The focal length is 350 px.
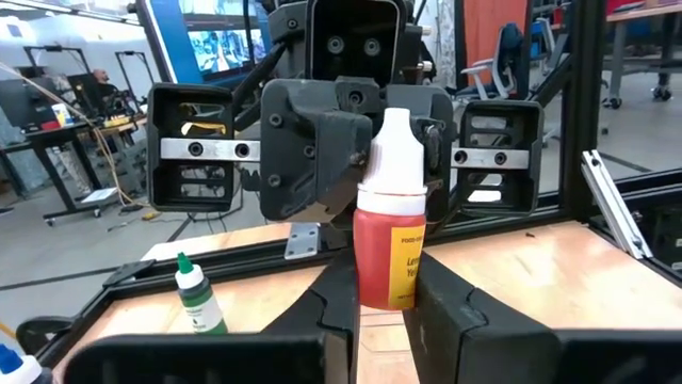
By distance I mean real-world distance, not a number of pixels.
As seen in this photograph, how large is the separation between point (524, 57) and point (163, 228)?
11.475ft

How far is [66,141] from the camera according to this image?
3.322m

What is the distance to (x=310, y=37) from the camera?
0.165m

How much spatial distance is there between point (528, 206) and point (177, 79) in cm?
97.7

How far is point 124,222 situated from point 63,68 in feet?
6.932

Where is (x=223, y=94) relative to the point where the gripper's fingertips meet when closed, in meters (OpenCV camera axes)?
(-0.064, -0.064, 0.044)

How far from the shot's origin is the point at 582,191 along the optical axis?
47.6 cm

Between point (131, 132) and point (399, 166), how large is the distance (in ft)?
14.778

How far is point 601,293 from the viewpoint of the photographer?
0.359 m

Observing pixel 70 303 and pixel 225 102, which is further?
pixel 70 303

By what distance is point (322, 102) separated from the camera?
0.426ft

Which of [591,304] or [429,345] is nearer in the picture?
[429,345]

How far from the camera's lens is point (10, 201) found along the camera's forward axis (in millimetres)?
4512

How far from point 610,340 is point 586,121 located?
1.696 ft

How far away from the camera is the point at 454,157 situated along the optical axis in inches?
6.41

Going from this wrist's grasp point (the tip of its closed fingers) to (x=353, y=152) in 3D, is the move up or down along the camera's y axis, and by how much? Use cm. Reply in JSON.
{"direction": "up", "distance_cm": 3.0}

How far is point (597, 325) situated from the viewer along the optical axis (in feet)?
1.066

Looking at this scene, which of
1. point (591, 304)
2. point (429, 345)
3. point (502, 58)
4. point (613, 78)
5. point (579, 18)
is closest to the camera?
point (429, 345)

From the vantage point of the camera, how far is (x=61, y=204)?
398.1cm

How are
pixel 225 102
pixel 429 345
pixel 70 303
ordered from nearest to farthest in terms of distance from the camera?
pixel 429 345 → pixel 225 102 → pixel 70 303

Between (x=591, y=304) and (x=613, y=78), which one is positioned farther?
(x=613, y=78)

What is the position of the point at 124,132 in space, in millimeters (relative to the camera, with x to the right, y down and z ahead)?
(-2405, -684, 3742)

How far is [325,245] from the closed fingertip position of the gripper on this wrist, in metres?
0.421

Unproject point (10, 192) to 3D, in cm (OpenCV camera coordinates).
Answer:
(-459.3, -3.9, 469.9)

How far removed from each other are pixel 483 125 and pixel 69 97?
4.617 m

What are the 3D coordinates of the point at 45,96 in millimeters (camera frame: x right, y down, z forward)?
(-2889, -955, 3301)

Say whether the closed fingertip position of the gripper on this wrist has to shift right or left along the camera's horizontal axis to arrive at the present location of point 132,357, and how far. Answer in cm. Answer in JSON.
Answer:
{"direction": "left", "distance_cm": 3.2}
